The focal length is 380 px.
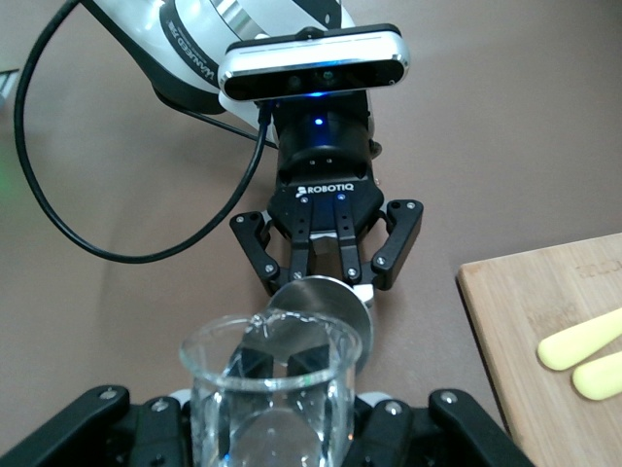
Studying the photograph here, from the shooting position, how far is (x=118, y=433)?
0.098m

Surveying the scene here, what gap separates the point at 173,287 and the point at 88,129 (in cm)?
30.5

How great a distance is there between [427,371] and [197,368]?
234mm

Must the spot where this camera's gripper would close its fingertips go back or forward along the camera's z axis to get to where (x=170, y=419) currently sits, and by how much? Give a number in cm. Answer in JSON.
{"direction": "back", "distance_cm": 6.3}

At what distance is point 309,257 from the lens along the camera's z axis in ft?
0.713

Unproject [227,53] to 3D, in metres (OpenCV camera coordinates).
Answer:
(-0.050, -0.105, 0.216)

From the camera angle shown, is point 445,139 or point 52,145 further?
point 52,145

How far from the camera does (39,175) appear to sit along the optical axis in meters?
0.495

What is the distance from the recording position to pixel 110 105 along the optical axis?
0.540 metres

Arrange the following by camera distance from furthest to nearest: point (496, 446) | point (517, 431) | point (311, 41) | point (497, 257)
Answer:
point (497, 257), point (517, 431), point (311, 41), point (496, 446)

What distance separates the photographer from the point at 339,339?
0.125 meters

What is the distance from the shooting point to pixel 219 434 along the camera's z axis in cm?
9.2

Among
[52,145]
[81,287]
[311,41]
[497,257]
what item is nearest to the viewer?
[311,41]

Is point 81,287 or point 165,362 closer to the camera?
point 165,362

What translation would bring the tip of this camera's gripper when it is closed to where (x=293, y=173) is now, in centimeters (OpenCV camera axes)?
(-0.3, -10.1, 8.7)

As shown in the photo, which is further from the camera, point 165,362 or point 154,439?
point 165,362

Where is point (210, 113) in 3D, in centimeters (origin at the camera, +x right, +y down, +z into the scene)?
(-8.8, -10.4, 31.9)

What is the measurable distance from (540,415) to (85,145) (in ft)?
1.916

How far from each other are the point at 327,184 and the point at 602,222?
0.835ft

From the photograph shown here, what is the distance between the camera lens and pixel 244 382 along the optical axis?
0.310 feet

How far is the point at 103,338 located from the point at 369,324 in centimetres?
29.5

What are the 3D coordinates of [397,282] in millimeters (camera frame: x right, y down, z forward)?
(75, 42, 333)

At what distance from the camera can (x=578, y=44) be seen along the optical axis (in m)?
0.429

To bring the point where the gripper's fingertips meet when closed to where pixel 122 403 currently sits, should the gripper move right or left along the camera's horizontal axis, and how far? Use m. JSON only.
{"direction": "left", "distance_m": 0.041}

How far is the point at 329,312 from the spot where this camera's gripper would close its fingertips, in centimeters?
3.7

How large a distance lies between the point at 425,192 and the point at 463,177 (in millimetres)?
41

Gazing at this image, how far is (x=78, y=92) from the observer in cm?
57.2
